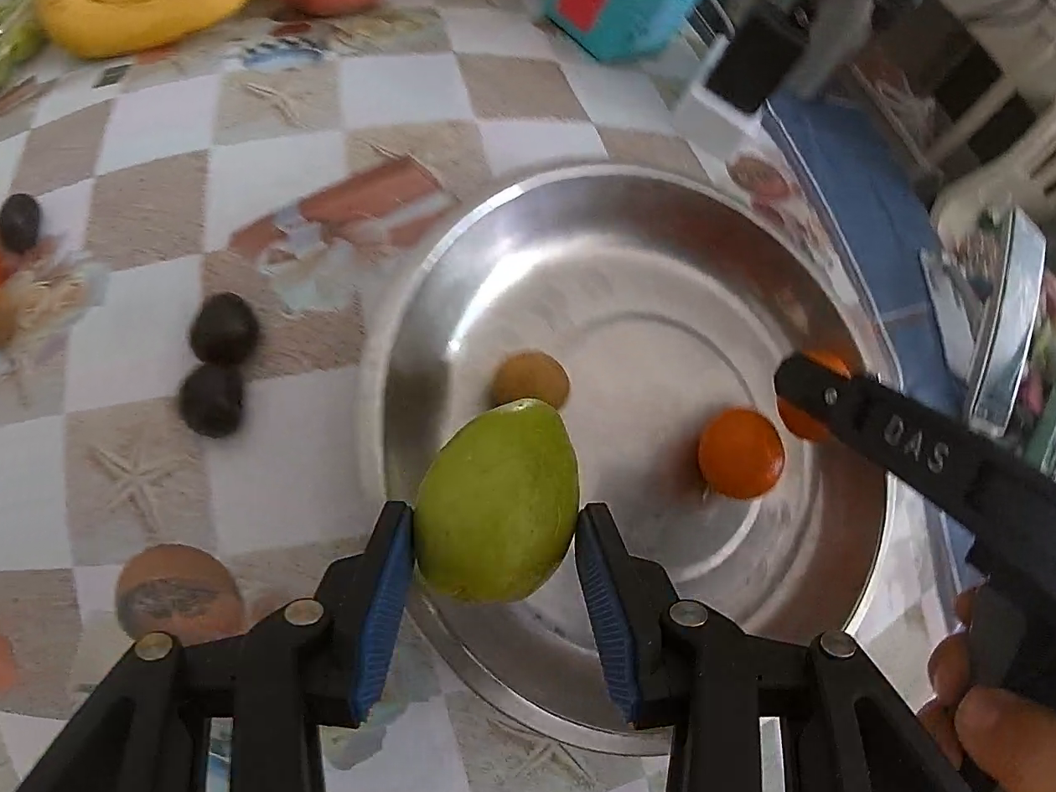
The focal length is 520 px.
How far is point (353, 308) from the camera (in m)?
0.20
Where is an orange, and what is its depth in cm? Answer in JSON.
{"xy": [738, 446], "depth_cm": 17.7}
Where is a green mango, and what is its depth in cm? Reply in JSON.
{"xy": [496, 506], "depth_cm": 10.7}
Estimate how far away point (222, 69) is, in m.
0.22
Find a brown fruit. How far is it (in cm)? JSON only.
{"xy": [529, 374], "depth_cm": 17.9}
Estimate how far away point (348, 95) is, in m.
0.23
